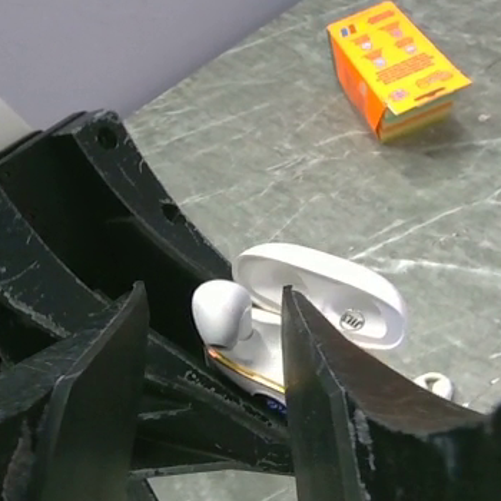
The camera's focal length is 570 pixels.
Query: Please report the distance between the lens and the orange carton. Use cm.
Result: 50.3 cm
Query: To grasp the orange carton, what opening width is needed? Use cm.
Result: 9.0 cm
